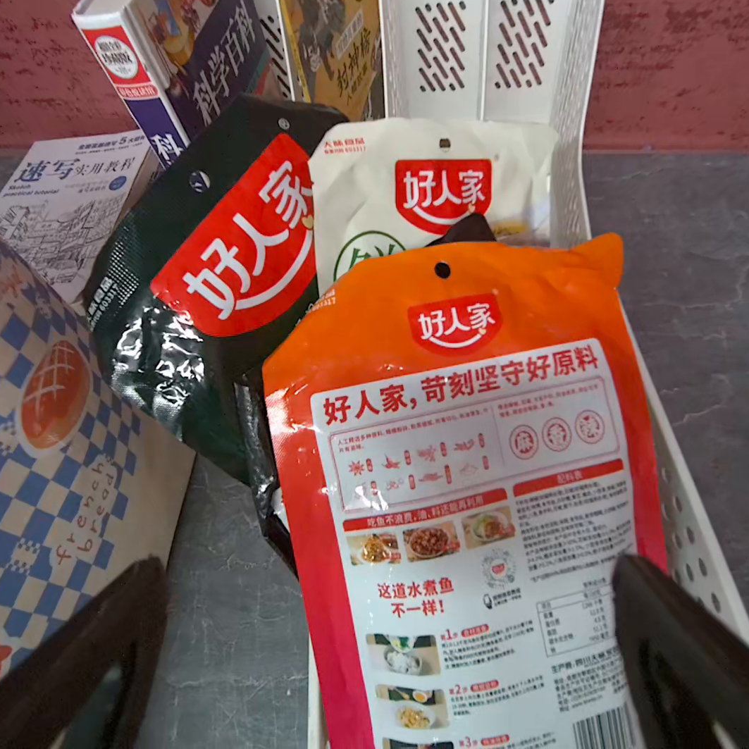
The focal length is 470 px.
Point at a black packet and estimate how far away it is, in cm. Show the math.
Position in the image: (199, 292)
Endpoints: (155, 418), (271, 101)
Size in the image = √((271 - 155)² + (418 - 101)²) = 338 px
Real size ≈ 16.1 cm
Depth = focal length × real size / size in the image = 470 × 16.1 / 338 = 22.4 cm
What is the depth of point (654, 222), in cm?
45.5
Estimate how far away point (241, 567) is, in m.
0.34
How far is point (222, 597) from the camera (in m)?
0.33
